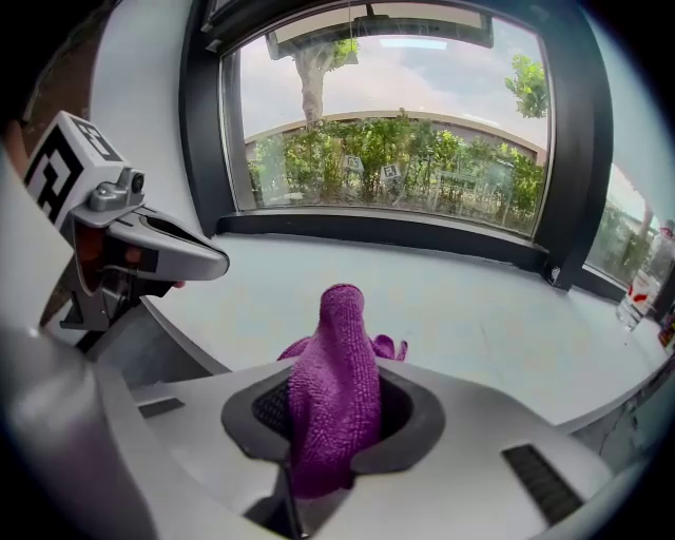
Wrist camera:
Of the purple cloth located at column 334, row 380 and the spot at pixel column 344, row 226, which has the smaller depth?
purple cloth located at column 334, row 380
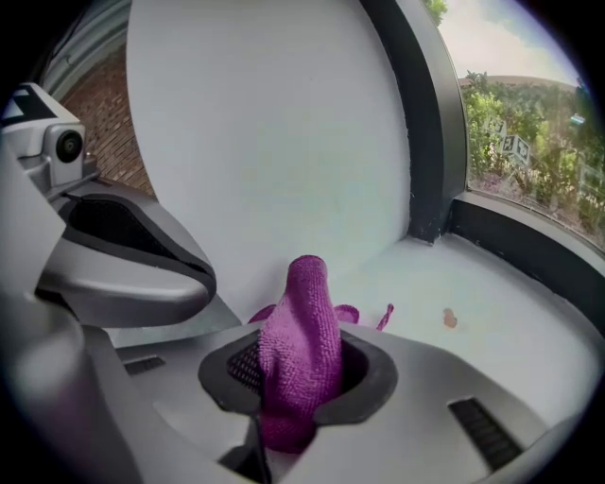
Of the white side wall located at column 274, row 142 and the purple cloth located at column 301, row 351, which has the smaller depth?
purple cloth
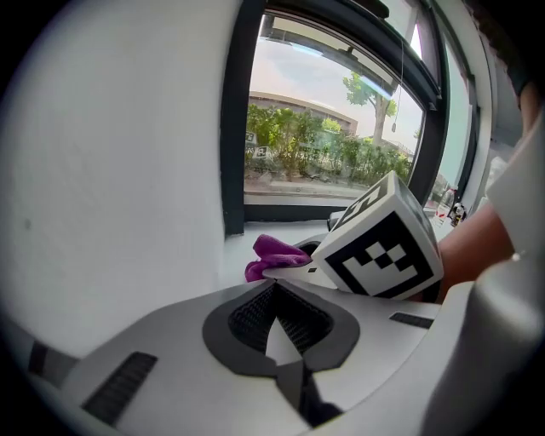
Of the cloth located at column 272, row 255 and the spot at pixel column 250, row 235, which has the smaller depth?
cloth located at column 272, row 255
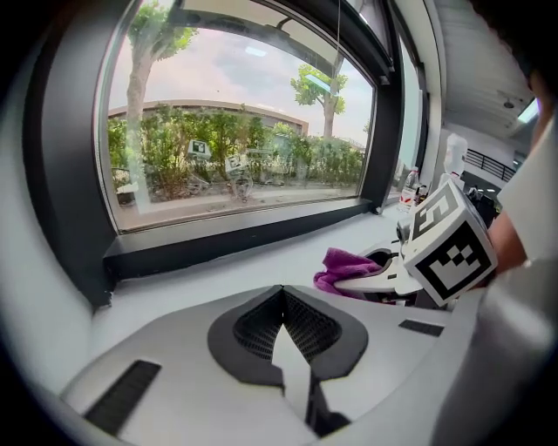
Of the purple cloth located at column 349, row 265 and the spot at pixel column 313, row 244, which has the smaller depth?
purple cloth located at column 349, row 265
